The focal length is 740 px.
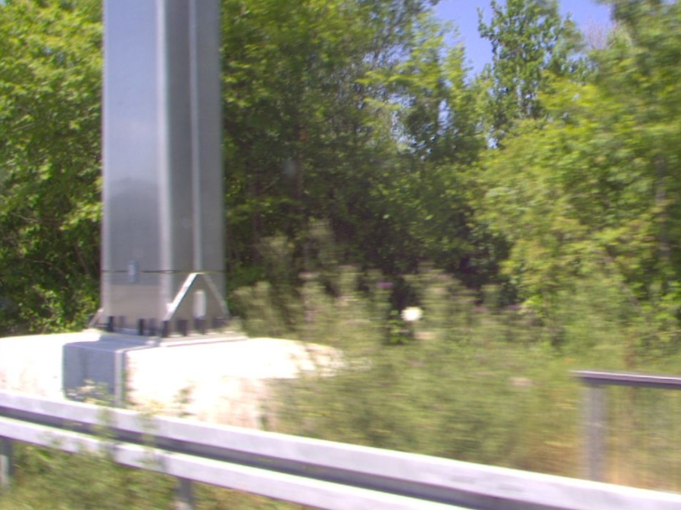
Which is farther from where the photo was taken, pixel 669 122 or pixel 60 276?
pixel 60 276

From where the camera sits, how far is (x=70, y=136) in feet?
40.2

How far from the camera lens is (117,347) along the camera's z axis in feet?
24.5

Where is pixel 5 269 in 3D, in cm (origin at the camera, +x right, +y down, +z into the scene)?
(-541, 25, 1325)

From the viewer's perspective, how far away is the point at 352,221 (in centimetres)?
1206

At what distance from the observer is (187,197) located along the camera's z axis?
7.80m

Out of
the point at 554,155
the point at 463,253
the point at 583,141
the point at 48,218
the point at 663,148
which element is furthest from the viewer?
the point at 48,218

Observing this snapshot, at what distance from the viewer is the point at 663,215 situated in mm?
7903

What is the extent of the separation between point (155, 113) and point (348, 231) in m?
5.79

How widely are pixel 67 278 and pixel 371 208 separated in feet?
18.3

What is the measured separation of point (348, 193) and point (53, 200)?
14.5ft

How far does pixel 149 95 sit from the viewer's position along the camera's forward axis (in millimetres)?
7856

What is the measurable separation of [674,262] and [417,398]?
5.32m

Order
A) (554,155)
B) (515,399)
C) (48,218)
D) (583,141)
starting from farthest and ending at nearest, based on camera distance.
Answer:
(48,218), (554,155), (583,141), (515,399)

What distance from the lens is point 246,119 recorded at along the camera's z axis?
11.2 m

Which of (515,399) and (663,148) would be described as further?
(663,148)

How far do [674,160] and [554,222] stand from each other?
1.77m

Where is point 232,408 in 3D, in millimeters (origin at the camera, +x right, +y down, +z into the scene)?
(-712, 1005, 5201)

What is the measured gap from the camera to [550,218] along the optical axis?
32.0 ft

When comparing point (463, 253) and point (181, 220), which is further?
point (463, 253)

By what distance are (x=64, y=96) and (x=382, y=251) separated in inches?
263

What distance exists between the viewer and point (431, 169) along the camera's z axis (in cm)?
1218

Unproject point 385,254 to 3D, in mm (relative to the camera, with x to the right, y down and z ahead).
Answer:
(831, -6, 13303)
